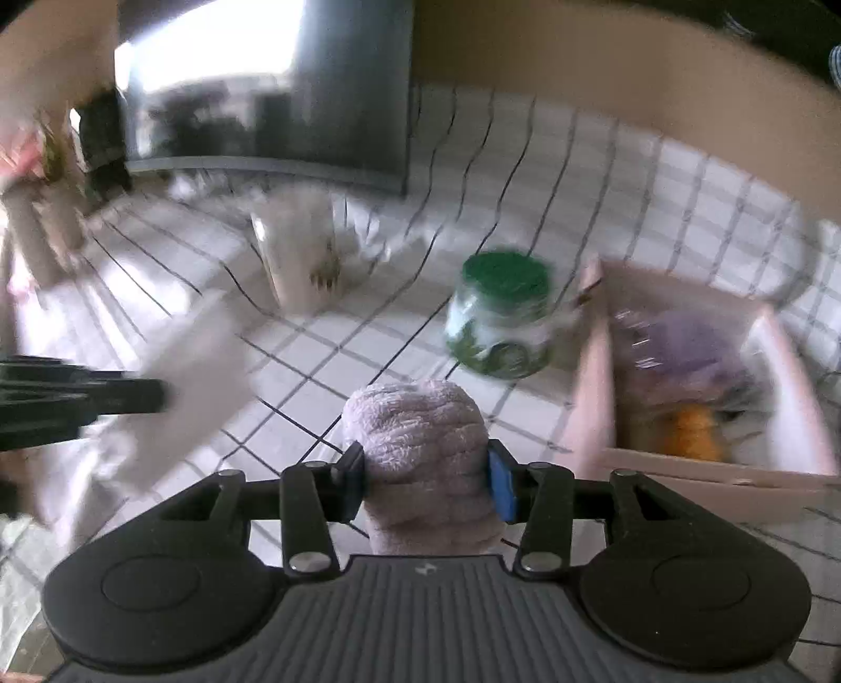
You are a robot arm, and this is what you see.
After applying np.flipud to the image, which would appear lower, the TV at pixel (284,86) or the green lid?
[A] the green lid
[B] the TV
B
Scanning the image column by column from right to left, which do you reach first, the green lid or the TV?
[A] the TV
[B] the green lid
B
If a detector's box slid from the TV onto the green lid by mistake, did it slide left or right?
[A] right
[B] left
A
